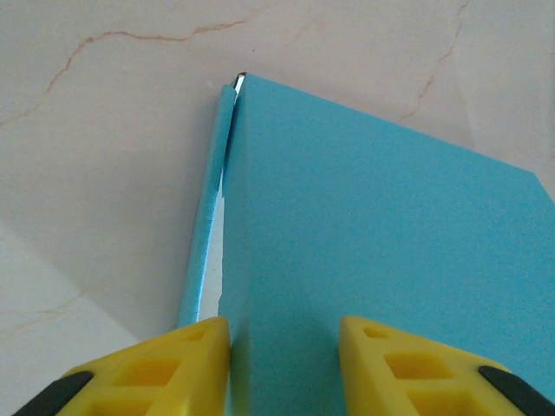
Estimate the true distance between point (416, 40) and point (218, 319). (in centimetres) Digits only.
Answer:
20.1
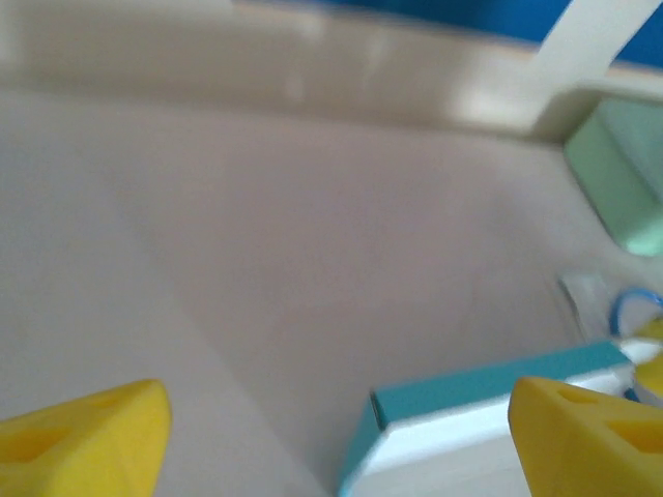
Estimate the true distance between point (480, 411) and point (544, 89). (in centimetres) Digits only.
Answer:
55.9
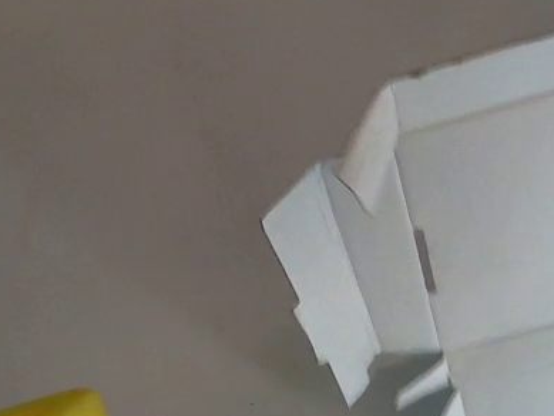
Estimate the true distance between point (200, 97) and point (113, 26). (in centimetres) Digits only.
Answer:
10.5
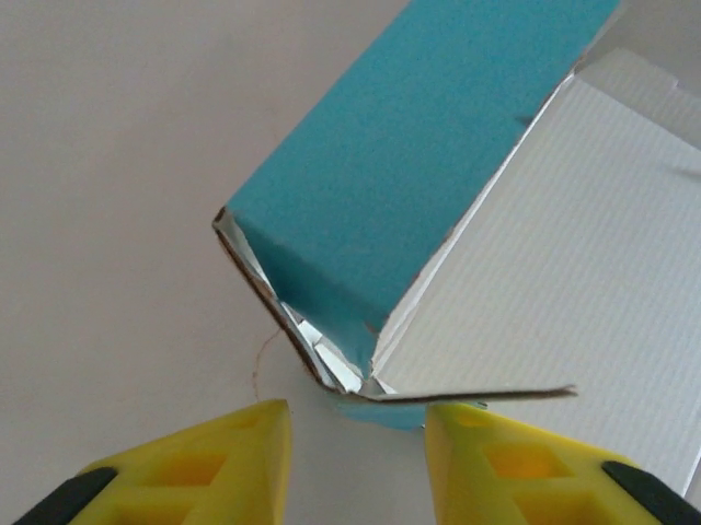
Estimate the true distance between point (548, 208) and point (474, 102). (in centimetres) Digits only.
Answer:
15.3
